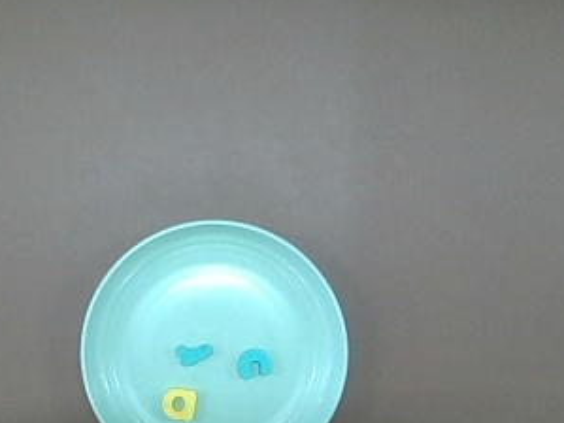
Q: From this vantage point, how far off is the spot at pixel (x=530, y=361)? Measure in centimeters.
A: approximately 58.1 cm
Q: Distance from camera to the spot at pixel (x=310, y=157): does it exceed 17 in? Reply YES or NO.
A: YES
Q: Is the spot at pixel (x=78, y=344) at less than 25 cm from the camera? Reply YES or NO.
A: NO
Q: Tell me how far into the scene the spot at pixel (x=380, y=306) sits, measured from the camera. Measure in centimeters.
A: approximately 57.2 cm
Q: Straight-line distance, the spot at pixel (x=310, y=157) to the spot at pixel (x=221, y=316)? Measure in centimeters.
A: approximately 13.9 cm
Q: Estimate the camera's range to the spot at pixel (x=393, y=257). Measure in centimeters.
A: approximately 57.6 cm
